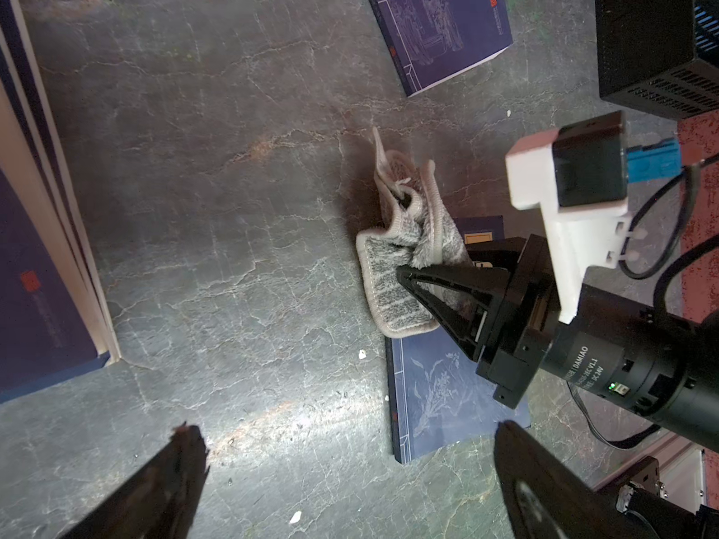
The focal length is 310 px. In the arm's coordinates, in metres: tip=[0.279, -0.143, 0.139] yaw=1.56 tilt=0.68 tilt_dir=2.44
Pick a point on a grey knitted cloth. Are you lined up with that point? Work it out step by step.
Grey knitted cloth: at (418, 240)
Where the gripper would land, going straight down: (264, 351)
Offset right in the image ≈ 0.086 m
Offset up in the image ≈ 0.070 m
Image right, in the arm's axes = (cos(yaw), sin(yaw)) = (cos(1.56), sin(1.56)) = (0.011, 1.000)
Image up, in the arm's axes = (-sin(yaw), cos(yaw)) = (-1.000, 0.011)
Move = offset right × image right + offset up × image up = 0.086 × (0.011, 1.000) + 0.070 × (-1.000, 0.011) = (-0.069, 0.087) m
Target = tip + move = (0.279, -0.143) + (-0.069, 0.087) = (0.210, -0.056) m
Distance to move = √((-0.069)² + 0.087²) = 0.111 m
Lined up (within 0.02 m)? 0.111 ≥ 0.02, so no
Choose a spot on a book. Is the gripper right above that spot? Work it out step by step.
Book: at (445, 35)
Where the gripper would land, going straight down: (264, 351)
Offset right in the image ≈ 0.156 m
Offset up in the image ≈ 0.253 m
Image right, in the arm's axes = (cos(yaw), sin(yaw)) = (cos(1.56), sin(1.56)) = (0.011, 1.000)
Image up, in the arm's axes = (-sin(yaw), cos(yaw)) = (-1.000, 0.011)
Move = offset right × image right + offset up × image up = 0.156 × (0.011, 1.000) + 0.253 × (-1.000, 0.011) = (-0.251, 0.159) m
Target = tip + move = (0.279, -0.143) + (-0.251, 0.159) = (0.028, 0.016) m
Distance to move = √((-0.251)² + 0.159²) = 0.297 m
Lined up (within 0.02 m)? 0.297 ≥ 0.02, so no
